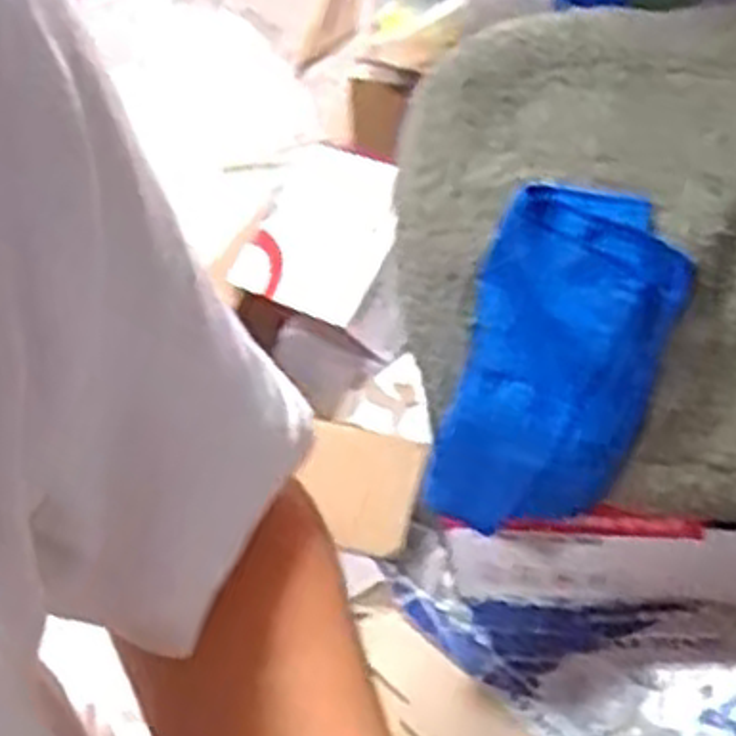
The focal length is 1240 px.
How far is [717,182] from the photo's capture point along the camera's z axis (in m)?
0.979

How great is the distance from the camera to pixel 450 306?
3.308 ft

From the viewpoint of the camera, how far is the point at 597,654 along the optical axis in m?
1.203

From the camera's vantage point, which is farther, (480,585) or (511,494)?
(480,585)

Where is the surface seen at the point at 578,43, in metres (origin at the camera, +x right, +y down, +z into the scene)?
(0.178, -0.273, 1.069)

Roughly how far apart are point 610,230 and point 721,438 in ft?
0.687

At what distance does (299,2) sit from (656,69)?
847mm

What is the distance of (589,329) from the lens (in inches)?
39.09

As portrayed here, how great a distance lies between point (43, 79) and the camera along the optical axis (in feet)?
0.887

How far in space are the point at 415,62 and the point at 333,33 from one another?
13.8cm

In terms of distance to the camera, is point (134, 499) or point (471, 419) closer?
point (134, 499)

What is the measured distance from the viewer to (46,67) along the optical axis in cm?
27.1

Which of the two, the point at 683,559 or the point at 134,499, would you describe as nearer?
the point at 134,499

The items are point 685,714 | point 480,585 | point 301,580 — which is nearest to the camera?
point 301,580

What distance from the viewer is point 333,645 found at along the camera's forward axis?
1.300 feet

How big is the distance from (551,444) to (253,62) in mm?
983

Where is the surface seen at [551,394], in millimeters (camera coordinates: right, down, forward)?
(151, 22, 1018)

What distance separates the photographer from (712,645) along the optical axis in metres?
1.210

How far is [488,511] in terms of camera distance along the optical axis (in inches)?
42.58

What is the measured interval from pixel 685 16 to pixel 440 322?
1.124ft

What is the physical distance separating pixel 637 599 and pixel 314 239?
78.6 centimetres

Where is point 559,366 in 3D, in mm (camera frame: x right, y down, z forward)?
(156, -2, 1006)

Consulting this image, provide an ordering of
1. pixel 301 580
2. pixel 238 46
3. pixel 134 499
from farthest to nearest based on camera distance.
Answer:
pixel 238 46
pixel 301 580
pixel 134 499
